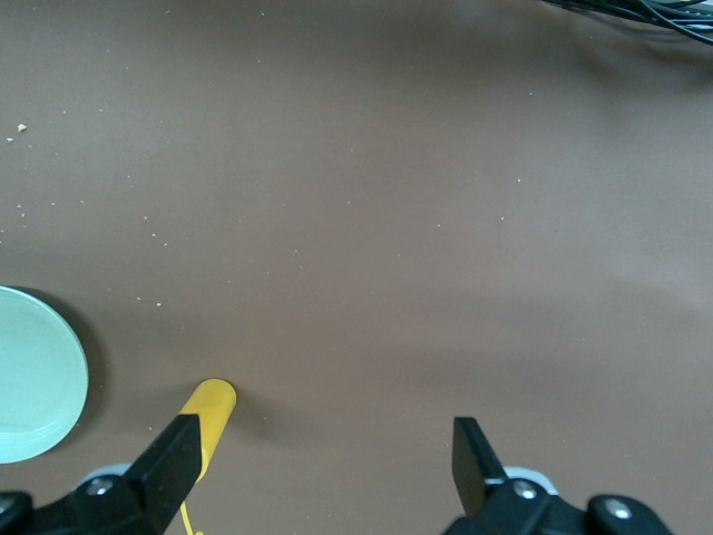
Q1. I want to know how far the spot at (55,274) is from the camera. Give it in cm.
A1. About 46.6 centimeters.

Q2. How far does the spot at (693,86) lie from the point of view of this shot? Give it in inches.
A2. Roughly 18.7 inches.

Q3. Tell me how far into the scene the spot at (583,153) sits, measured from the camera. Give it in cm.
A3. Depth: 47.8 centimeters.

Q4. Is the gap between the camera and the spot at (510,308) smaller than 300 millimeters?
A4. No.

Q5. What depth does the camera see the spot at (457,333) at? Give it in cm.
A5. Maybe 49.7 centimeters.

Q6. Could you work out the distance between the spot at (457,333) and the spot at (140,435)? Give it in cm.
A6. 38.5 centimeters

